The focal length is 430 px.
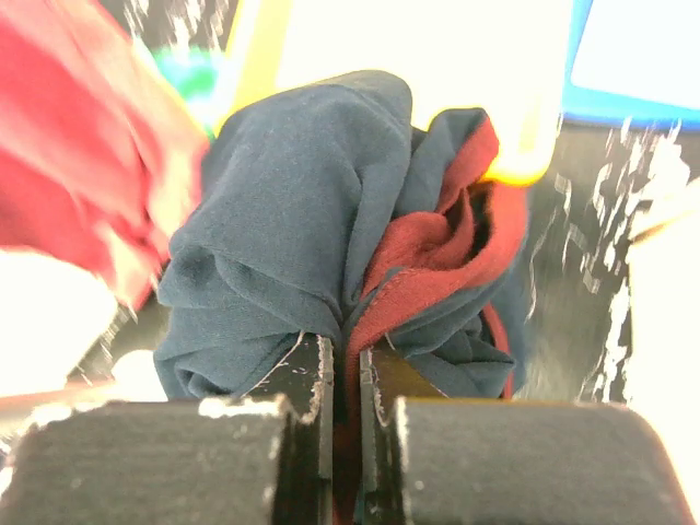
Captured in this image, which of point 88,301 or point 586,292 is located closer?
point 586,292

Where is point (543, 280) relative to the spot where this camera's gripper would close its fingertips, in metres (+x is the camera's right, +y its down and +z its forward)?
(0.146, -0.009, 0.178)

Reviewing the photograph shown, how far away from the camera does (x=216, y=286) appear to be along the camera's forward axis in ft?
0.405

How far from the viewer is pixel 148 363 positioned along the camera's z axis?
1.131 feet

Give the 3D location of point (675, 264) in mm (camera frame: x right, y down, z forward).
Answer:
(194, -2, 255)

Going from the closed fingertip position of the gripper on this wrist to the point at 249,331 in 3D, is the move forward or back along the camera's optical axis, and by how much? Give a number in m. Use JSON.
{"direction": "back", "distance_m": 0.027}

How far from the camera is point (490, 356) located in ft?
0.504

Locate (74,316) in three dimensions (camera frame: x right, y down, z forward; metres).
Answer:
(-0.234, 0.041, 0.356)

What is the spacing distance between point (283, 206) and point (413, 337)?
5.5 cm

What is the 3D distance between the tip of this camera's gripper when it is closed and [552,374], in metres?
0.229

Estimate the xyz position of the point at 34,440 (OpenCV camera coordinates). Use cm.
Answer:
(-2.4, 1.3, 3.2)

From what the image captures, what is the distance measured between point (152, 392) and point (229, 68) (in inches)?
10.28

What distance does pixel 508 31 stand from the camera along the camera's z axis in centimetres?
36.3

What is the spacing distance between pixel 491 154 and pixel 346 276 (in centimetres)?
8.5

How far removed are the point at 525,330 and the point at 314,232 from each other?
254mm

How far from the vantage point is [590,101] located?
34.0 centimetres

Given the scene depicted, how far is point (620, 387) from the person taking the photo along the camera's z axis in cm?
30.4

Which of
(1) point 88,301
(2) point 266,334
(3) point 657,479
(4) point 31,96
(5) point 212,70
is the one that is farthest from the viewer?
(5) point 212,70

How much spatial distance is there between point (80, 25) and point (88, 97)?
0.225ft

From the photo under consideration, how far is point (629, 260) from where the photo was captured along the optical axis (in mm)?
315

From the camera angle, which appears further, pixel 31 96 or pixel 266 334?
pixel 31 96

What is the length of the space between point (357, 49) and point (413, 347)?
340mm

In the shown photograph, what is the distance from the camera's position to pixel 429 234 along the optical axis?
0.462 ft

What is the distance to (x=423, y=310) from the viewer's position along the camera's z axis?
12.3cm

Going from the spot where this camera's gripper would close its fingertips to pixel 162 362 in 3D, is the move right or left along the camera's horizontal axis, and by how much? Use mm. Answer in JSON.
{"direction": "left", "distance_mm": 60}

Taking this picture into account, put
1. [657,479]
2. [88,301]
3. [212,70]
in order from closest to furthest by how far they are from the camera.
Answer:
[657,479], [88,301], [212,70]

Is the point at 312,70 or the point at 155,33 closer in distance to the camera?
the point at 312,70
